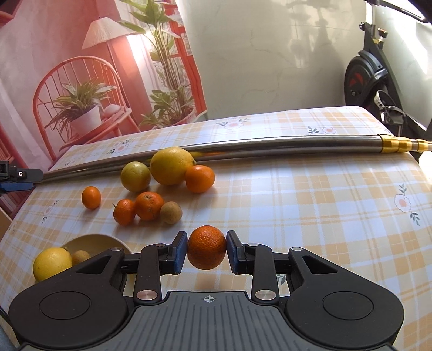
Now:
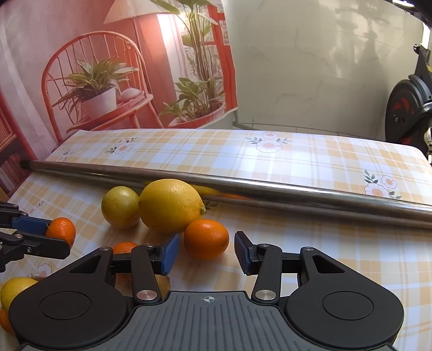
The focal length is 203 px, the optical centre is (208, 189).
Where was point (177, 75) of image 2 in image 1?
[150, 88]
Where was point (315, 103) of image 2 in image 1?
[277, 94]
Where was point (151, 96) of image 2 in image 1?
[130, 109]
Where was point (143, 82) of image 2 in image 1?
[121, 98]
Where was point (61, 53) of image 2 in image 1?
[48, 79]
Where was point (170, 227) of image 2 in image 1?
[174, 176]
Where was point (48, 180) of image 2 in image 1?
[57, 185]
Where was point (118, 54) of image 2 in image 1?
[97, 76]
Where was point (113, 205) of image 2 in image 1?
[131, 172]
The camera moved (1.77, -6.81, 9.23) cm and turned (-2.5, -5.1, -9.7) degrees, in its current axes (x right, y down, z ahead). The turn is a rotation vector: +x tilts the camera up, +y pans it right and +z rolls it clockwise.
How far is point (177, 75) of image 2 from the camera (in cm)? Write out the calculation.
In image 1: (150, 88)
Lens distortion: too large to triangulate
Depth ≈ 76.8 cm
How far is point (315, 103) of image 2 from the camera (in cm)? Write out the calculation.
In image 1: (277, 94)
Lens distortion: too large to triangulate
Depth ≈ 102.1 cm
